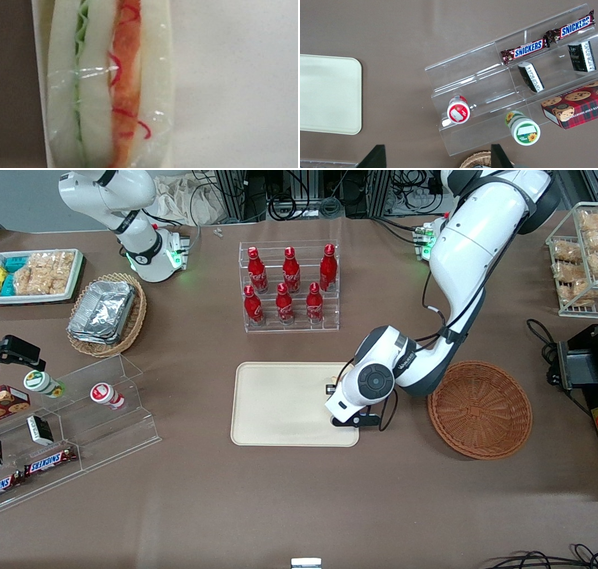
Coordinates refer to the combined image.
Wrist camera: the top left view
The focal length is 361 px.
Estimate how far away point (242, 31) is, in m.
0.198
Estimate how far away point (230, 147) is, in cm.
22.9
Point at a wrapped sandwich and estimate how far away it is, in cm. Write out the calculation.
Location: (107, 97)
Edges: (46, 102), (172, 102)
Apparent span = 172 - 46 = 126 px
Physical span: about 4.4 cm
Depth = focal length * physical span / apparent span = 361 * 4.4 / 126 = 12.6 cm
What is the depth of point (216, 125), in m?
0.221
